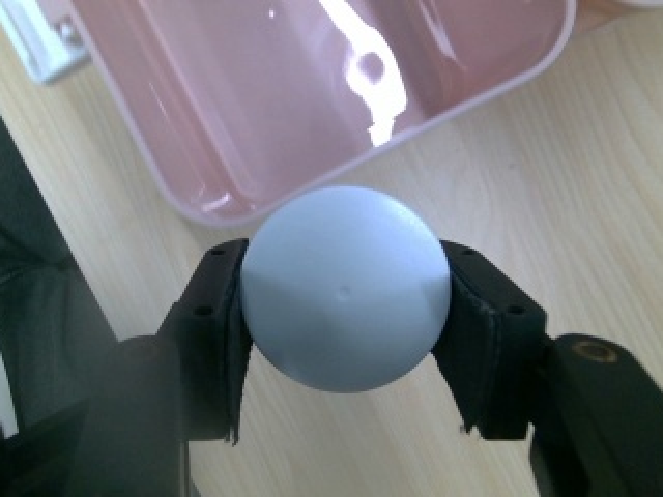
What's the range from the camera to the spot at (260, 332) in millimeters? A rough figure will do. Digits only.
Answer: 87
What's the depth to the pale blue ball in millimeters? A rough figure will do. Digits only. If something is missing from the image, reply "none".
Answer: 84
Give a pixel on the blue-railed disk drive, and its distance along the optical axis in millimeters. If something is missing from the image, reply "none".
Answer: none
